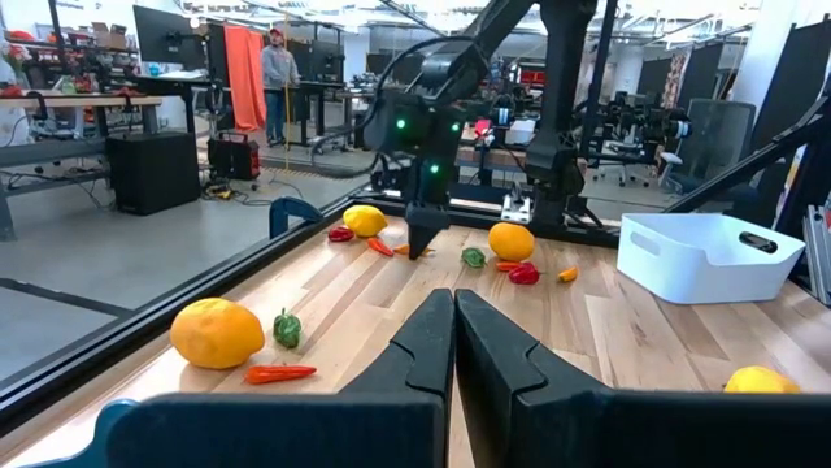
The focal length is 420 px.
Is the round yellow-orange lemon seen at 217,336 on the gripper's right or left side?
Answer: I'd say left.
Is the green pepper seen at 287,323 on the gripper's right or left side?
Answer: I'd say left.
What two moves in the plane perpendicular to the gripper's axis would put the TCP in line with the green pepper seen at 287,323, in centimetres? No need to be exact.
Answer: Go 13 cm to the left and 16 cm down.
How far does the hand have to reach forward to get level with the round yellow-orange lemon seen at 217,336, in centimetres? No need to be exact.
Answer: Estimated 19 cm.
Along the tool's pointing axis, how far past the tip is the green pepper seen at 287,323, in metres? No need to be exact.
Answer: That'd be 0.25 m.
